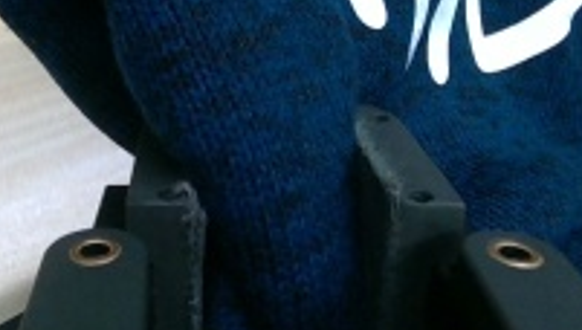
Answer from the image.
Q: In terms of depth, which comes first from the camera: the spot at pixel (534, 215) or the spot at pixel (94, 267)?
A: spot at pixel (94, 267)
Q: Estimate how far from the lens the spot at pixel (557, 149) is. In inches, please. Leave out the unit.
A: 5.9
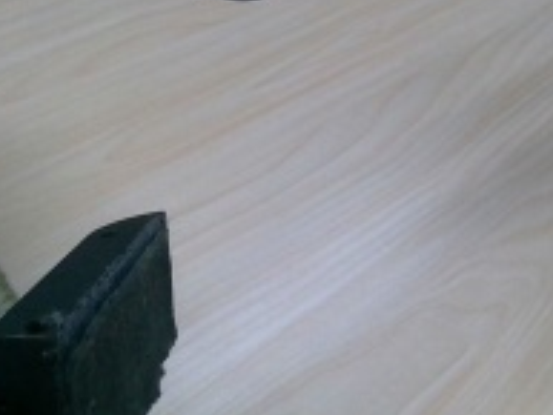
Q: In terms of depth, which comes first from the camera: the spot at pixel (462, 353) or the spot at pixel (285, 127)?
A: spot at pixel (462, 353)
Q: Estimate how far from the lens the spot at pixel (382, 236) is. In inches, please. Leave out the unit.
A: 12.4
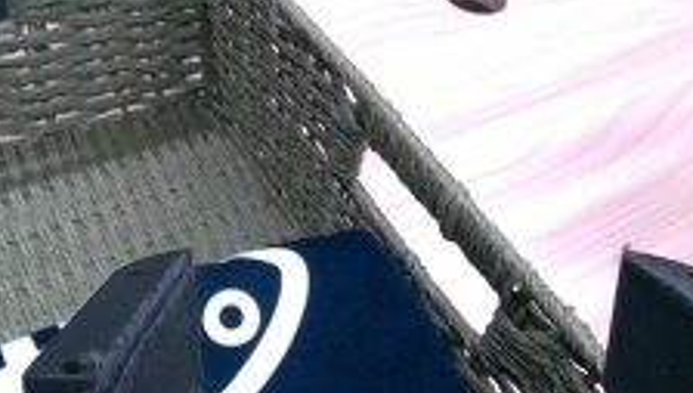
Q: In terms of depth, which comes first from the camera: the spot at pixel (669, 146) or the spot at pixel (564, 314)?
A: spot at pixel (564, 314)
Q: Estimate how far from the lens the spot at pixel (688, 29) is. In inches, please. Leave out the unit.
A: 20.9
